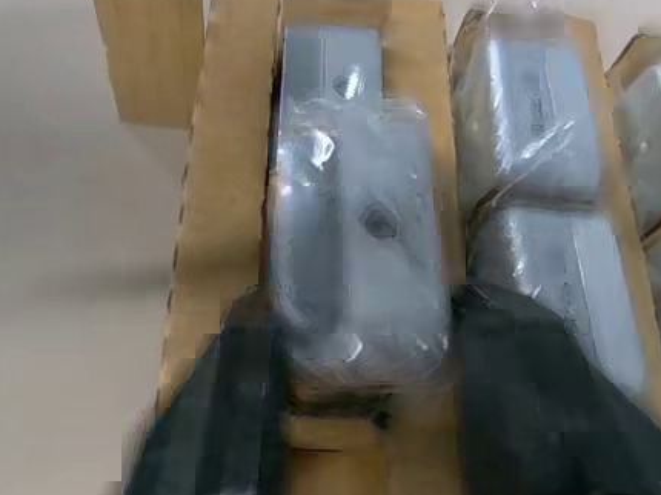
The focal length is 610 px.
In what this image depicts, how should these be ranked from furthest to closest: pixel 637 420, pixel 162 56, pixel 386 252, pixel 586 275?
pixel 162 56 > pixel 586 275 > pixel 386 252 > pixel 637 420

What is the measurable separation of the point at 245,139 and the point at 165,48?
0.038m

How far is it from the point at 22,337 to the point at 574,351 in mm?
121

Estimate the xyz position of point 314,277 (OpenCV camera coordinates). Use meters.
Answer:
(-0.002, 0.004, 0.086)

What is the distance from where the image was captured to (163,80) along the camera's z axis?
0.158 metres

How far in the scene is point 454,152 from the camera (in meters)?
0.139

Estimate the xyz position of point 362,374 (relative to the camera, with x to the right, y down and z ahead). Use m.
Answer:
(0.004, 0.017, 0.082)

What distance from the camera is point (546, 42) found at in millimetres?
143

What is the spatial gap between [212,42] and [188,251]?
2.10 inches

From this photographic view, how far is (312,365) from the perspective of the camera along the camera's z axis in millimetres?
82

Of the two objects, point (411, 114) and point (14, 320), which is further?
point (14, 320)

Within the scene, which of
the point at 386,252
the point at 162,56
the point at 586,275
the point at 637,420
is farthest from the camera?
the point at 162,56

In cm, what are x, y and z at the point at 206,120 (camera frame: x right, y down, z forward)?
(-2.7, -2.8, 13.3)

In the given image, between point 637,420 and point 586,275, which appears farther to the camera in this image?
point 586,275

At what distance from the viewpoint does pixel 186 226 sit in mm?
121

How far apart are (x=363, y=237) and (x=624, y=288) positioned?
63 millimetres

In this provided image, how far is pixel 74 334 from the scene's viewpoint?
0.142m

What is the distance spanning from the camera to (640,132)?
0.149 m

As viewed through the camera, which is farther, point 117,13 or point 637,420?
point 117,13

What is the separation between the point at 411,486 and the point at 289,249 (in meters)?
0.044

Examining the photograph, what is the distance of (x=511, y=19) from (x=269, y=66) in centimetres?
5.8

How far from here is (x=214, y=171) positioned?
12.8 cm

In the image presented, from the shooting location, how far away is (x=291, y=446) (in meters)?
0.100
